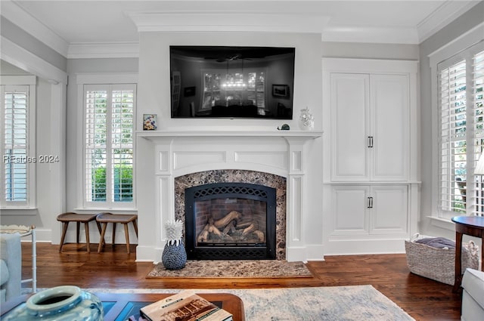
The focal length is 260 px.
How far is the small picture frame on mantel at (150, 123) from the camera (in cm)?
303.3
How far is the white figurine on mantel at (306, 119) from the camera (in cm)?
303.1
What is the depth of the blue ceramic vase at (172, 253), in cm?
278.9
